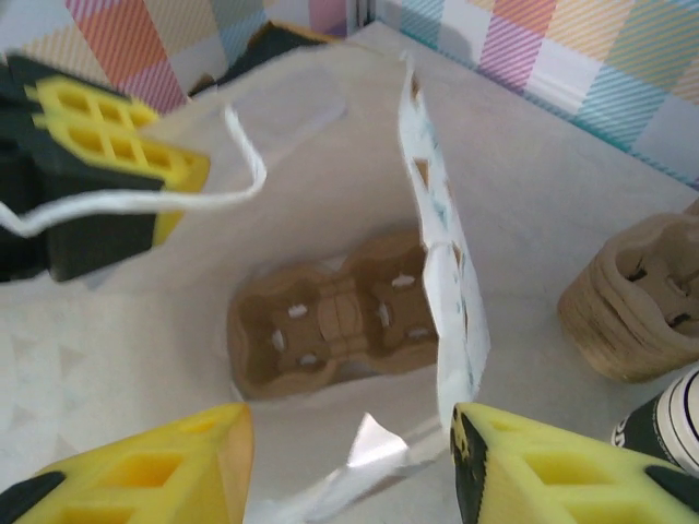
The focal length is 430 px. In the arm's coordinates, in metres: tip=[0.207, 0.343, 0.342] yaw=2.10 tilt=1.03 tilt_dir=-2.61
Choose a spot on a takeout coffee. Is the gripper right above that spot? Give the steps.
Takeout coffee: at (668, 420)
Spot straight below the gripper: (354, 511)
Gap right in the image ~ 0.224 m
Gap up in the image ~ 0.047 m
Image right, in the arm's axes = (cos(yaw), sin(yaw)) = (cos(2.10), sin(2.10)) = (-0.505, 0.863)
Image up, in the arm's axes = (-sin(yaw), cos(yaw)) = (-0.863, -0.505)
Move = gap right * image right + gap up * image up = 0.224 * (-0.505, 0.863) + 0.047 * (-0.863, -0.505) = (-0.154, 0.170) m
Target = tip + move = (0.207, 0.343) + (-0.154, 0.170) = (0.053, 0.513) m
Length of the move = sqrt((-0.154)**2 + 0.170**2) = 0.229 m
Lined up (within 0.02 m)? 0.229 >= 0.02, so no
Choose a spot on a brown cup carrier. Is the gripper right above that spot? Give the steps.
Brown cup carrier: at (333, 328)
Spot straight below the gripper: (354, 511)
Gap right in the image ~ -0.016 m
Gap up in the image ~ 0.151 m
Image right, in the arm's axes = (cos(yaw), sin(yaw)) = (cos(2.10), sin(2.10)) = (-0.505, 0.863)
Image up, in the arm's axes = (-sin(yaw), cos(yaw)) = (-0.863, -0.505)
Move = gap right * image right + gap up * image up = -0.016 * (-0.505, 0.863) + 0.151 * (-0.863, -0.505) = (-0.122, -0.090) m
Target = tip + move = (0.207, 0.343) + (-0.122, -0.090) = (0.085, 0.253) m
Length of the move = sqrt((-0.122)**2 + (-0.090)**2) = 0.152 m
Lined up (within 0.02 m)? 0.152 >= 0.02, so no
